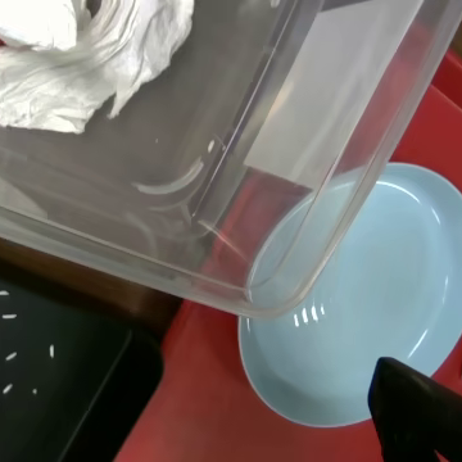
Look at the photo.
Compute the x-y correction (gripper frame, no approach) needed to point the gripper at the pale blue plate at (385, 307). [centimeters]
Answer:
Right 15.5 centimeters and down 10.8 centimeters
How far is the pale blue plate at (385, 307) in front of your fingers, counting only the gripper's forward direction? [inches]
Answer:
About 6.9 inches
